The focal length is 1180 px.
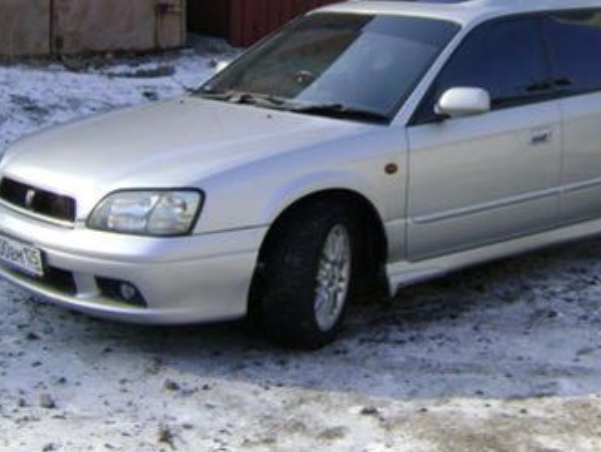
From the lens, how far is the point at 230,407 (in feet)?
15.5

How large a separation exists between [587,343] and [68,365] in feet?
7.62

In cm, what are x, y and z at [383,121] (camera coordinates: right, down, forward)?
(39, -49, 558)

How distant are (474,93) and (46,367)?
2.28 meters

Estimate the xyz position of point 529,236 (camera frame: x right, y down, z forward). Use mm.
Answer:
(1202, 55, 6175)

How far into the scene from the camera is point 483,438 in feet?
14.5

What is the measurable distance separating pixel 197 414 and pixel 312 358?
2.57ft

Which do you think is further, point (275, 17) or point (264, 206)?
point (275, 17)

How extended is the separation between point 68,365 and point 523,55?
2.85 meters

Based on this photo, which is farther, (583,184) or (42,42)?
(42,42)

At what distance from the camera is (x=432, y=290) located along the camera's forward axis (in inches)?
250

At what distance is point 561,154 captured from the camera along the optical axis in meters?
6.22

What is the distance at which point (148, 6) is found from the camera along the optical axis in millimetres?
13257

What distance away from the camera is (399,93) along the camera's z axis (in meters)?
5.73

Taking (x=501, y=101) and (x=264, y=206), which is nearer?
(x=264, y=206)

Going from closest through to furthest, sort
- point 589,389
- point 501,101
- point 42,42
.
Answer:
1. point 589,389
2. point 501,101
3. point 42,42

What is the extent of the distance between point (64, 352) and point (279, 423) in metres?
1.20

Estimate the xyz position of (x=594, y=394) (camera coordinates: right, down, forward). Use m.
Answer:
(1.21, 0.69, 4.84)

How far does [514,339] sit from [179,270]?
5.38 ft

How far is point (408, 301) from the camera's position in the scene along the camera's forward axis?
6.17 metres

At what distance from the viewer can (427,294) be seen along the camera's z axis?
6.29 metres

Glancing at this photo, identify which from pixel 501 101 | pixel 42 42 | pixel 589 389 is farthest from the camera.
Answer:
pixel 42 42

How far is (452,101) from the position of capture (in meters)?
5.53
